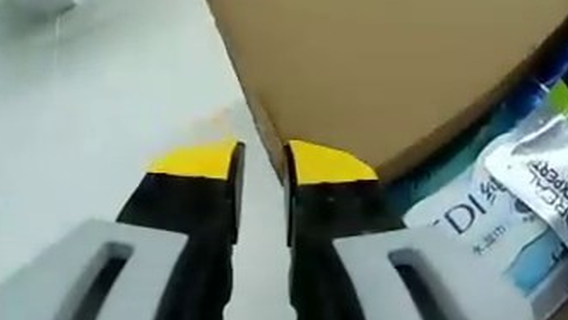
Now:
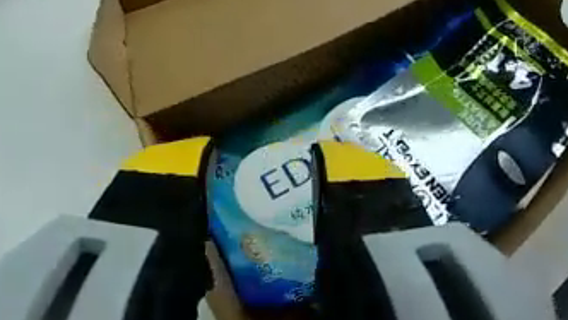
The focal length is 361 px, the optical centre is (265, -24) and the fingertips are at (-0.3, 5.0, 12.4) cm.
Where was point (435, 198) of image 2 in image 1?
out of view
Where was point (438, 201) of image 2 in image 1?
out of view
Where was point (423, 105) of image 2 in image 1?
[563, 131]
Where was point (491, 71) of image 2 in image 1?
out of view
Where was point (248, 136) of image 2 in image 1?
[410, 190]
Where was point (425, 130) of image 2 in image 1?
out of view
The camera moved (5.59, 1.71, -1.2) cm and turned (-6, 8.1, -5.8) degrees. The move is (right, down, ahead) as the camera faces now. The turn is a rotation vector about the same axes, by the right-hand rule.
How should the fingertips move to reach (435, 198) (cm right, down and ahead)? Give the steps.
Match in image 1: out of view, so can't triangulate
Estimated depth ≈ 15.5 cm
Right of the camera ≈ 9.4 cm
Down from the camera ≈ 12.3 cm
Offset = (right, down, depth) − fingertips = (9.4, 12.3, 15.5) − (-0.3, 5.0, 12.4) = (9.7, 7.3, 3.1) cm
Would closing now pinch that exact spot? no
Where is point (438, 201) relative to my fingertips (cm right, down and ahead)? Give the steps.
Match in image 1: out of view, so can't triangulate
Estimated depth ≈ 15.3 cm
Right of the camera ≈ 9.5 cm
Down from the camera ≈ 12.3 cm
Offset = (right, down, depth) − fingertips = (9.5, 12.3, 15.3) − (-0.3, 5.0, 12.4) = (9.8, 7.3, 2.9) cm
Would closing now pinch that exact spot? no
